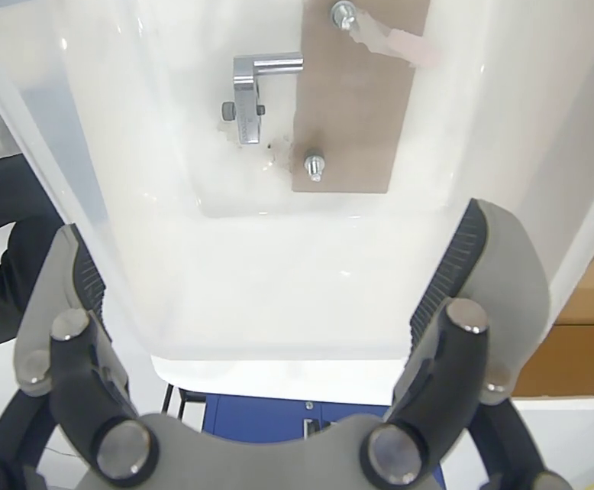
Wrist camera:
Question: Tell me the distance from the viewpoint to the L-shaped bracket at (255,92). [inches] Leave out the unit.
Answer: 6.6

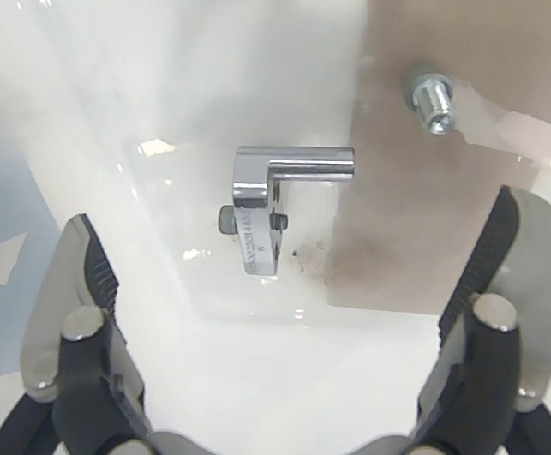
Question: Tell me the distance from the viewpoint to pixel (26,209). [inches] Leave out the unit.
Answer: 6.3

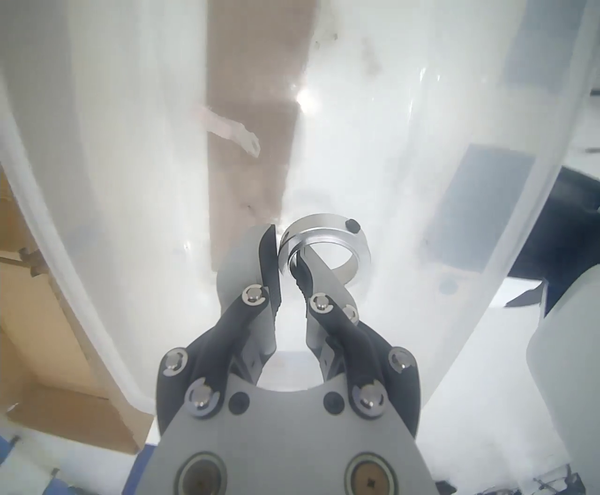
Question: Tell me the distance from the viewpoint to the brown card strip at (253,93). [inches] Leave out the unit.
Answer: 5.8

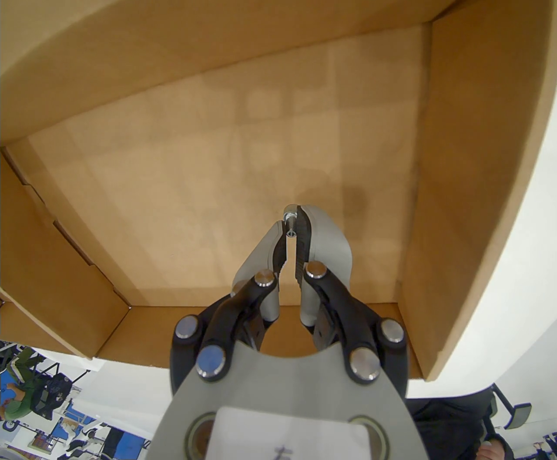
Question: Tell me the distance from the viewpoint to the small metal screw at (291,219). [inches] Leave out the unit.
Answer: 4.8

